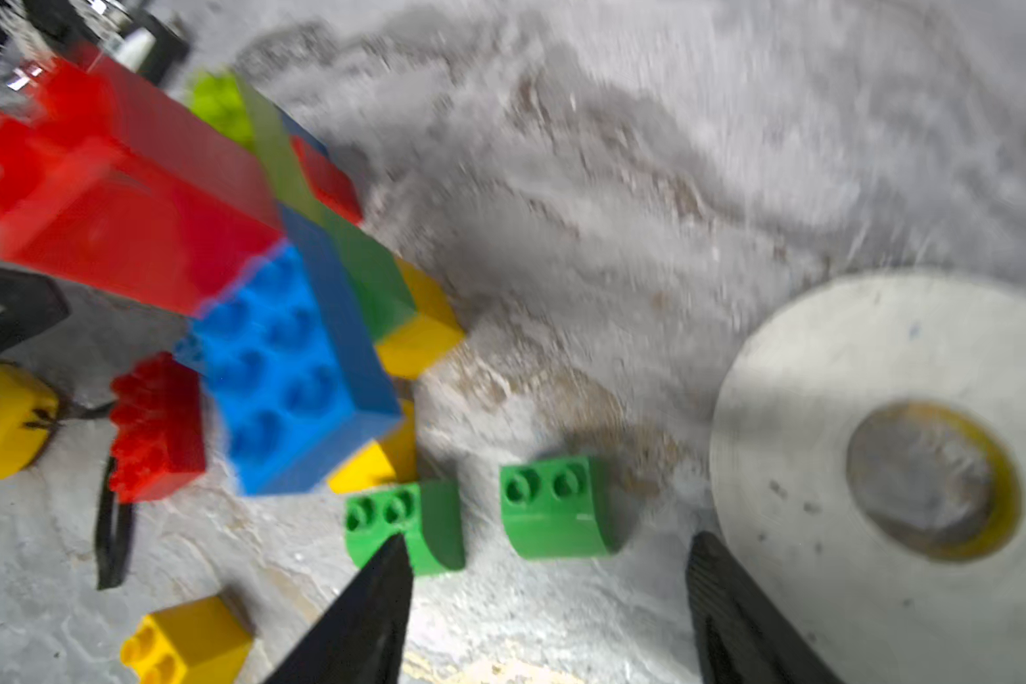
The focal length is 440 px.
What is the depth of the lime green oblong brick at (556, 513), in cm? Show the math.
Actual size ≈ 3.2 cm
Endpoints: (550, 460), (561, 557)
Size in the image = sqrt((561 - 550)^2 + (557 - 460)^2) = 98 px
Distance = focal length * actual size / size in the image = 440 * 3.2 / 98 = 14.4 cm
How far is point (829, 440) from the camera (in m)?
0.140
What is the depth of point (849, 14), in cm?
18.9
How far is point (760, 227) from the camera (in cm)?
17.6
